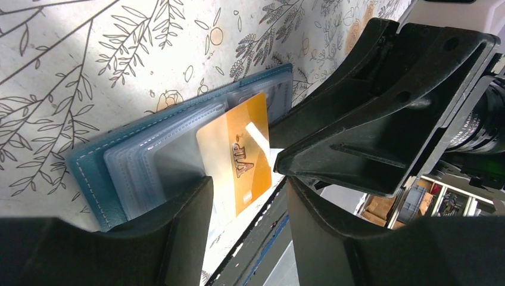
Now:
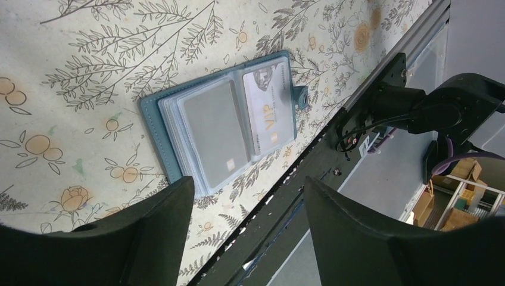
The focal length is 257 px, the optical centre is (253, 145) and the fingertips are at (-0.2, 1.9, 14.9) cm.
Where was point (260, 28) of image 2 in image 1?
[244, 22]
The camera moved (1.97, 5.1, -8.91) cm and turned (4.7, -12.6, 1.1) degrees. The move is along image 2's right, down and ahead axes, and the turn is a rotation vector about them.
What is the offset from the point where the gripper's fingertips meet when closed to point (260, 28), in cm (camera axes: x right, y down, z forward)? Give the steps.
In image 1: (244, 22)
Lens distortion: small
With the camera's turn undone = (244, 22) rotated by (-4.7, 12.6, -1.1) degrees = (298, 45)
Shift in x = 298 - 260 = 38 px
Pixels from centre = 298 - 253 = 45 px
Depth = (focal length * move right - pixels from centre * move ahead) / shift = (257 * 1.97 - 45 * (-8.91)) / 38 = (506.29 - (-400.95)) / 38 = 907.24 / 38 = 23.9 cm
Right of the camera = (x - centre x) * depth / focal length = (260 - 253) * 23.9 / 257 = 0.7 cm
Down from the camera = (y - centre y) * depth / focal length = (28 - 145) * 23.9 / 257 = -10.9 cm
Offset = (right, down, depth) - fingertips = (0.7, -10.9, 23.9) - (-0.2, 1.9, 14.9) = (0.9, -12.8, 9.0) cm
Between the fingers? no
